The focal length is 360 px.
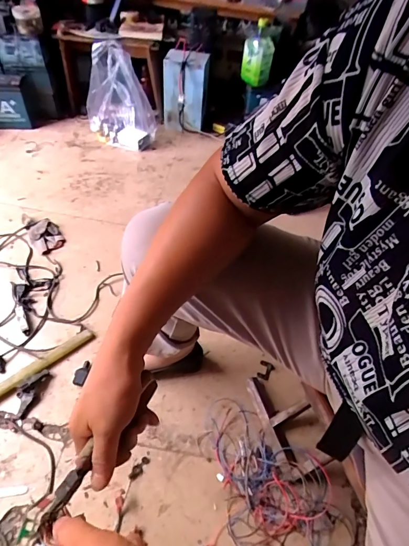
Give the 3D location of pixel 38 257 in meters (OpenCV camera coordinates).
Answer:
(-0.464, -0.043, 1.014)

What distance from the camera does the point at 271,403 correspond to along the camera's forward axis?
81.4 cm

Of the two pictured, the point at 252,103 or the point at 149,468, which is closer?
the point at 149,468

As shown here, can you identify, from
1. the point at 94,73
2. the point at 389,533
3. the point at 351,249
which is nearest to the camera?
the point at 351,249

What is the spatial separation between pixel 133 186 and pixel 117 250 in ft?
1.054

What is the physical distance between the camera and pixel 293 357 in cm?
49.6

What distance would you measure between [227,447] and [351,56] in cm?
71.4

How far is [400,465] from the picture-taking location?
27.3 cm

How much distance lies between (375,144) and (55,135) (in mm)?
1436

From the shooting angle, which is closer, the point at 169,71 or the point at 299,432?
the point at 299,432

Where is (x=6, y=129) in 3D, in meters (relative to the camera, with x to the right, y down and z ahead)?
(-0.769, -0.555, 1.409)

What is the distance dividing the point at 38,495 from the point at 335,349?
651 millimetres

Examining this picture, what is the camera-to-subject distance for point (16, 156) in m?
1.281

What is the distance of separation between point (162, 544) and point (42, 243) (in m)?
0.794

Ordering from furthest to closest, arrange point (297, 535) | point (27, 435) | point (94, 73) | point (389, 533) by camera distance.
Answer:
point (94, 73)
point (27, 435)
point (297, 535)
point (389, 533)

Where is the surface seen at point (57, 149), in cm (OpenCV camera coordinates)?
(-55.4, -46.7, 137.1)

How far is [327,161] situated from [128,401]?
0.880ft

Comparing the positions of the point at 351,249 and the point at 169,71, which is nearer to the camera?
the point at 351,249

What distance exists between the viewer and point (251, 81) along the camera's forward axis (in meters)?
1.381

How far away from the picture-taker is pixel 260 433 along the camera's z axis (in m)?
0.762

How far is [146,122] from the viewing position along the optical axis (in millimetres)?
1452

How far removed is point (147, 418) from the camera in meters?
0.383

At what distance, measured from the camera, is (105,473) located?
326mm
